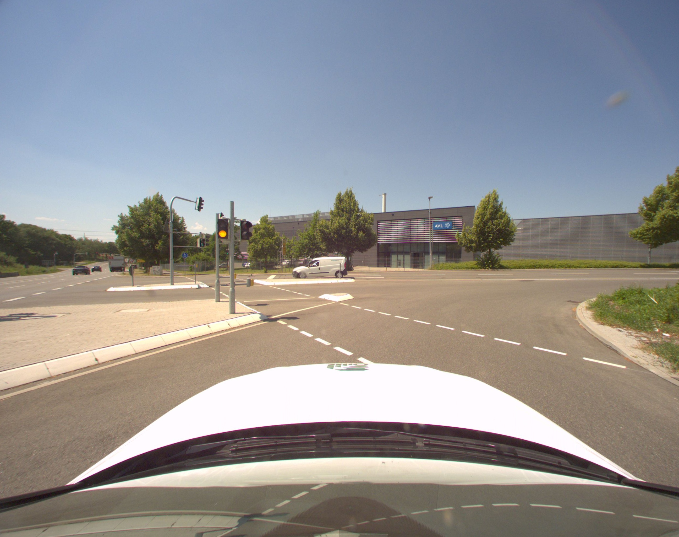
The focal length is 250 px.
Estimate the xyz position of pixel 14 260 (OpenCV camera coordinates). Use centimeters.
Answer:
(-8028, -150, 6188)

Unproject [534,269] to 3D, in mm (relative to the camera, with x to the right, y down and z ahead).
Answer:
(19502, 253, 26047)

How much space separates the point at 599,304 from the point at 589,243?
43.1 meters

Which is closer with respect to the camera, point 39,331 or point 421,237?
point 39,331

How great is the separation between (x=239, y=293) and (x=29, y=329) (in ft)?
25.0

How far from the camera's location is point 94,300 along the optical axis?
11152 mm

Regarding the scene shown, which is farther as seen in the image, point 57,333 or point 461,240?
point 461,240

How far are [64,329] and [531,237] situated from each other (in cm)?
5316

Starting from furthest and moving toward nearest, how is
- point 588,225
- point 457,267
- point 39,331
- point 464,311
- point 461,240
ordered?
point 588,225 → point 457,267 → point 461,240 → point 464,311 → point 39,331

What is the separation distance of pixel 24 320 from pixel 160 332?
14.2 feet

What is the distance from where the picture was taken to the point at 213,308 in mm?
8165

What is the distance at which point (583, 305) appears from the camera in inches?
360

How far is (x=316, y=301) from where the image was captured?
10.7 m

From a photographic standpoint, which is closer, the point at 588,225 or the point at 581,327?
the point at 581,327

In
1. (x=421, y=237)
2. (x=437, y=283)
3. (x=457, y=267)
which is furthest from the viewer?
(x=421, y=237)

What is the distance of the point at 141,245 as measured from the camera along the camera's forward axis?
1309 inches

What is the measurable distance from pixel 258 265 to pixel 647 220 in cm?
4992

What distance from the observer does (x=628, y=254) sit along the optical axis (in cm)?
3713

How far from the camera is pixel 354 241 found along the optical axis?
1152 inches

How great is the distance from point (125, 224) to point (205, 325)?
129 feet

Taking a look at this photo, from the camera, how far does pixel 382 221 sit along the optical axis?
181 feet

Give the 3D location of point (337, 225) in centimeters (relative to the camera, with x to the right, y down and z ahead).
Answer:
(-77, -466, 2913)

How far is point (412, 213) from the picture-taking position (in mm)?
51253
